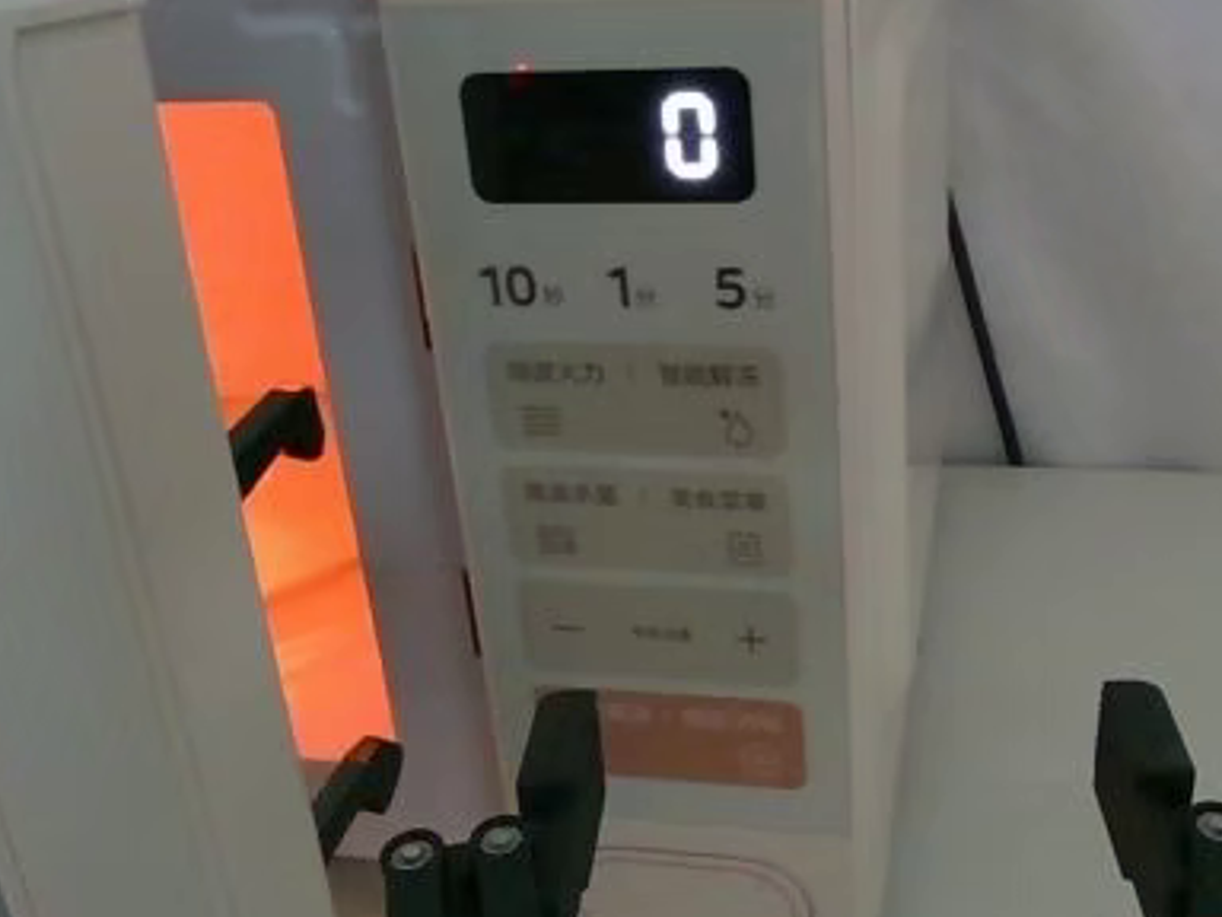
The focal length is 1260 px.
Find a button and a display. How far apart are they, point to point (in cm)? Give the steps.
Button: pixel (679, 905), depth ≈ 28.1 cm
Display: pixel (606, 132), depth ≈ 22.0 cm
Offset in the image plane ≈ 16.5 cm
Depth offset = 28.1 - 22.0 = 6.1 cm
Straight-line distance = sqrt(offset in the image plane^2 + depth offset^2) = sqrt(16.5^2 + 6.1^2) = 17.6 cm
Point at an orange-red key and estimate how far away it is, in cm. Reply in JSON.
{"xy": [698, 743], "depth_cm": 26.4}
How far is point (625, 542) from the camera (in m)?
0.25
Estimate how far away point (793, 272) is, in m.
0.22
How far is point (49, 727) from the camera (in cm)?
15.7
